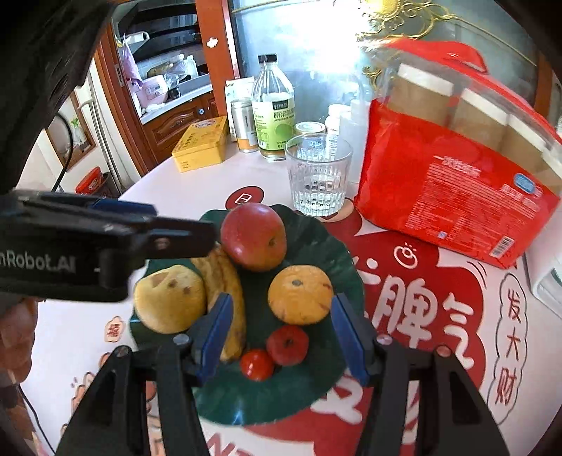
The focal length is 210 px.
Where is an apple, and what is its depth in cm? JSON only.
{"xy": [252, 230], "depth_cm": 19.4}
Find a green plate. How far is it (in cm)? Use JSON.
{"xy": [229, 399], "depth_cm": 14.2}
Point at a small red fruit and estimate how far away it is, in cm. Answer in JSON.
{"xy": [287, 342], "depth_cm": 15.7}
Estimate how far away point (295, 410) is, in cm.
12.6
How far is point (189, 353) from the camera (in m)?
0.072
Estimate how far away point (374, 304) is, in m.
0.200
